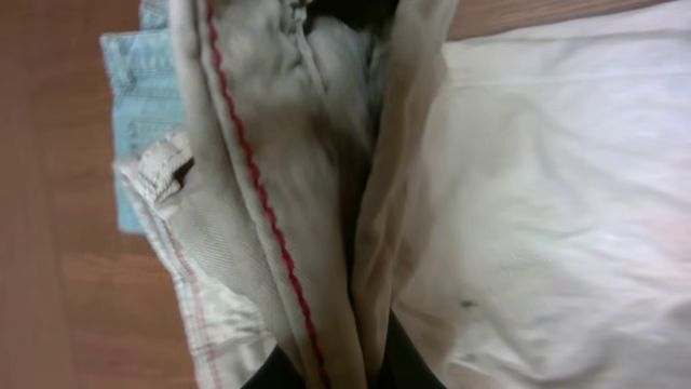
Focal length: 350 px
Of the spot at pixel (364, 333) and the spot at pixel (593, 264), the one in front from the camera's view is the spot at pixel (364, 333).
The z-distance from the camera to the spot at pixel (51, 263) is 530 millimeters.
The estimated distance from the spot at pixel (43, 61) to the spot at pixel (51, 263) is 296 millimeters.
The vector from the spot at pixel (593, 264) to the spot at pixel (22, 200) has a length of 741 millimeters.
